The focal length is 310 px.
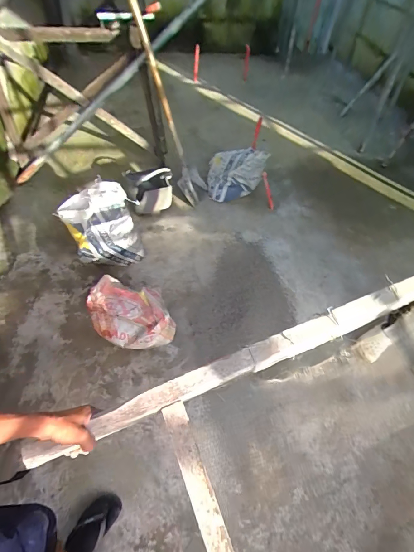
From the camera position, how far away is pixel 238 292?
172.0 centimetres

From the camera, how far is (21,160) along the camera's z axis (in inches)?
82.46

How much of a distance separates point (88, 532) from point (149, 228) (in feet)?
4.933

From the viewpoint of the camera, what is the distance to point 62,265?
175.9 centimetres

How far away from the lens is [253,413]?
1.327m

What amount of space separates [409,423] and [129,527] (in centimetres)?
121.1

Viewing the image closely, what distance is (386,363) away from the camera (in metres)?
1.487

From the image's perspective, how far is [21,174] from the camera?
1979 millimetres

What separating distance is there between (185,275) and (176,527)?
1136mm

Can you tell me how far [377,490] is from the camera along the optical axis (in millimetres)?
1188

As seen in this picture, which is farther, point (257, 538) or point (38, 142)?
point (38, 142)

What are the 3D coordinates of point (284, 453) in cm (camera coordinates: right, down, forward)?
(31.4, 72.0, 126.3)

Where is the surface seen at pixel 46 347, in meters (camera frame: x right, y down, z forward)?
(-0.762, 0.341, 1.477)

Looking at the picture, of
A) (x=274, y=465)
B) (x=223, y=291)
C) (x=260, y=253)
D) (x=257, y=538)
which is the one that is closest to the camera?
(x=257, y=538)

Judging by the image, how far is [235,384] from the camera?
1.350 meters

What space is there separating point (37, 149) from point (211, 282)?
1487 mm

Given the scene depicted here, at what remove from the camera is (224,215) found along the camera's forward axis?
2082 mm

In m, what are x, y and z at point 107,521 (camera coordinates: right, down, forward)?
(-0.338, 0.831, 1.052)

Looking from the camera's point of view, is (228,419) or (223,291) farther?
(223,291)

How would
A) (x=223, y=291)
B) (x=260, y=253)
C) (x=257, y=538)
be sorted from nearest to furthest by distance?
(x=257, y=538), (x=223, y=291), (x=260, y=253)

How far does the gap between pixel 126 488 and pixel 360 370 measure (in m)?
1.114

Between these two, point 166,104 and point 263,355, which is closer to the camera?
point 263,355

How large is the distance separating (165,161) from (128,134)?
0.313 meters
